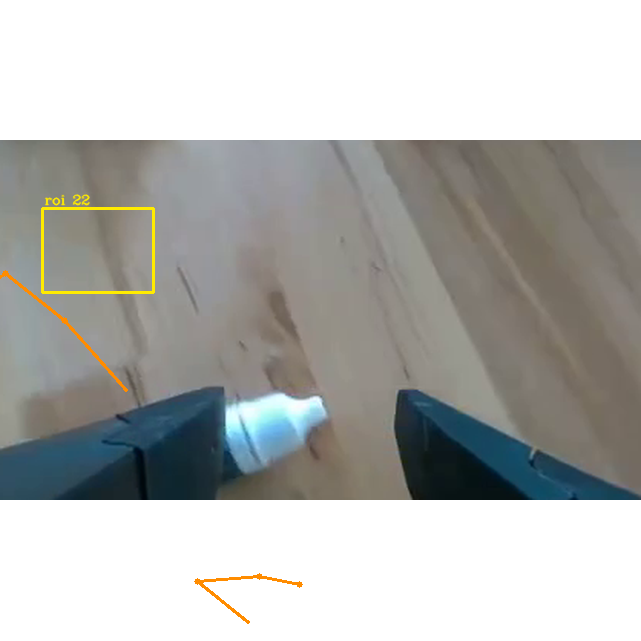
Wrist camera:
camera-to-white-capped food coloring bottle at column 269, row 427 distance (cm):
13
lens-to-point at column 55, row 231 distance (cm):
16
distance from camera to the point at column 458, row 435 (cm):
8
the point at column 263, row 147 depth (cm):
17
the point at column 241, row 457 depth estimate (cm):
13
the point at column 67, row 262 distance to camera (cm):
16
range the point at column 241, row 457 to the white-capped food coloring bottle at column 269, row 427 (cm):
1
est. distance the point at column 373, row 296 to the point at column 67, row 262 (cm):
10
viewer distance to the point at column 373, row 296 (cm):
15
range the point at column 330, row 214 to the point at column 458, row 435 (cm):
9
